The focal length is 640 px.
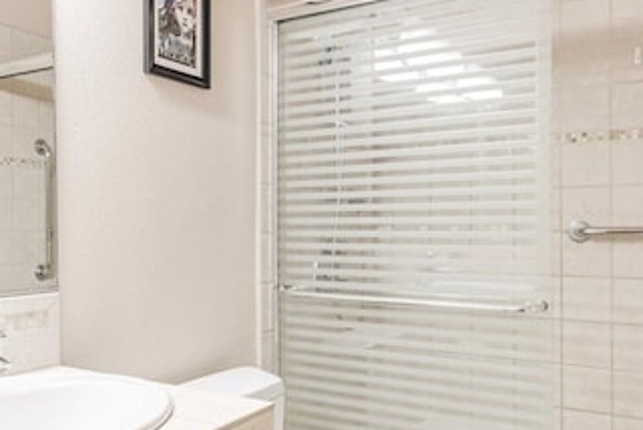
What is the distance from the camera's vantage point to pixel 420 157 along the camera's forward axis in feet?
6.04

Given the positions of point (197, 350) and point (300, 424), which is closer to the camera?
point (197, 350)

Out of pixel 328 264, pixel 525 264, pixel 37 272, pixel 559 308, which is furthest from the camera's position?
pixel 559 308

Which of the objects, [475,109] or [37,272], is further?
[475,109]

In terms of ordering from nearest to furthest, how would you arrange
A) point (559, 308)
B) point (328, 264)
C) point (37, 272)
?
point (37, 272), point (328, 264), point (559, 308)

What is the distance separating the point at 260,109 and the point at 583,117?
1.15m

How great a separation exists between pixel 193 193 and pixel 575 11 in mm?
1563

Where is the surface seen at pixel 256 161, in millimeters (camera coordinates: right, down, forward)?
(-213, -169, 2015)

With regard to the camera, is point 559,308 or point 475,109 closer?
point 475,109

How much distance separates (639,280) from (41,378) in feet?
6.40

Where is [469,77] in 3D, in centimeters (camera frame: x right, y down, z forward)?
(39, -37, 177)

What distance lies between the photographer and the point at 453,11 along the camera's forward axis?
179 cm

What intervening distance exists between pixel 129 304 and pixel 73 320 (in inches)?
6.8

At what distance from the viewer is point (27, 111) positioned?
125cm

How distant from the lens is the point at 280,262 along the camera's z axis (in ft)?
6.82

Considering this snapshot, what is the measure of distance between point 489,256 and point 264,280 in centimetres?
69

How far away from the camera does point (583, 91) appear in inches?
92.9

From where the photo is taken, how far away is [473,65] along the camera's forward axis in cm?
176

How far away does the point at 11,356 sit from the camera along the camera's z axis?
1178 millimetres

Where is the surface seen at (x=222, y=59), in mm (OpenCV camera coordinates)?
(-299, -460, 1872)

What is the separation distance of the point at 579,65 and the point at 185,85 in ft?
4.74

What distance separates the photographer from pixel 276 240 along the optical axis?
2071 millimetres

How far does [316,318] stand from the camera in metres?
2.03
